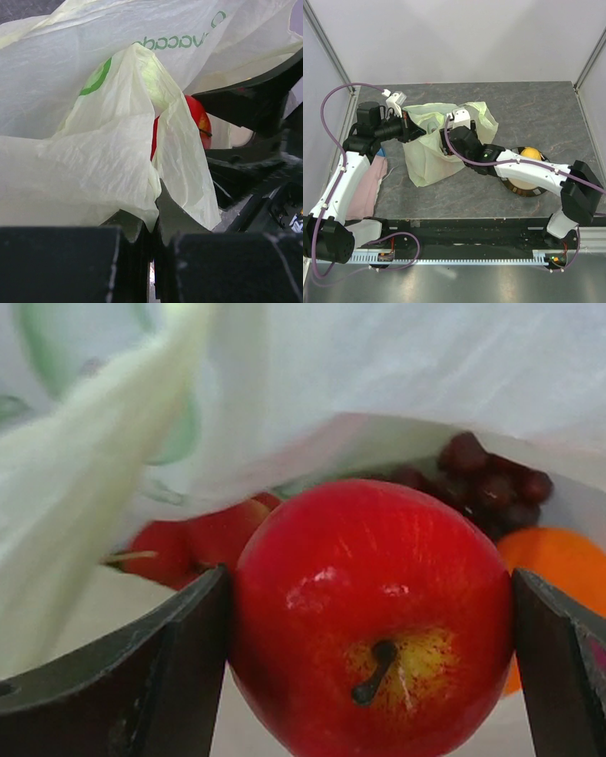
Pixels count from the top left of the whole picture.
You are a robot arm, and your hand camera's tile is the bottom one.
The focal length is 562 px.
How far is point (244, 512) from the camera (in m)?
0.249
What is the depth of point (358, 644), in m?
0.121
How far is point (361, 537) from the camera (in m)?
0.127
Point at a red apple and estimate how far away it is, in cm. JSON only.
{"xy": [371, 620], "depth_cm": 12.1}
